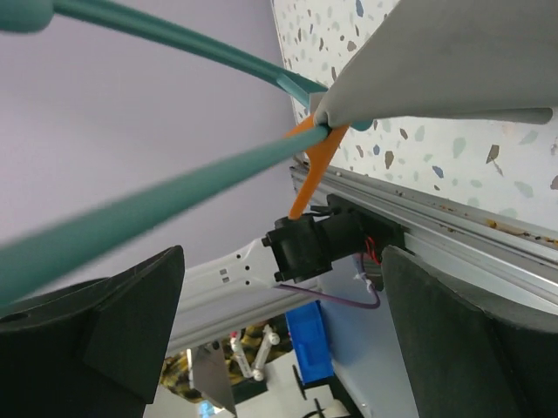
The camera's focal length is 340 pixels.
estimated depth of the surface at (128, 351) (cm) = 10
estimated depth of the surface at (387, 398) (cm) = 62
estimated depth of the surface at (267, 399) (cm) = 243
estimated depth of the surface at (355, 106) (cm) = 13
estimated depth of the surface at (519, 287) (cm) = 27
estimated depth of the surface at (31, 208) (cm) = 63
